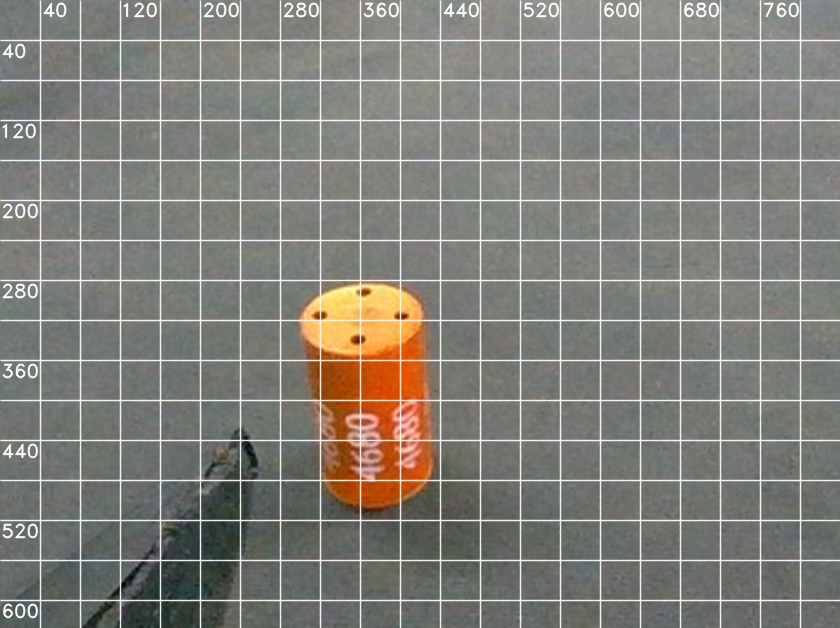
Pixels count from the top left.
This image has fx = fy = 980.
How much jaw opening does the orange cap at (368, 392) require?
4.4 cm
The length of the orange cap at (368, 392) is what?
9.1 cm
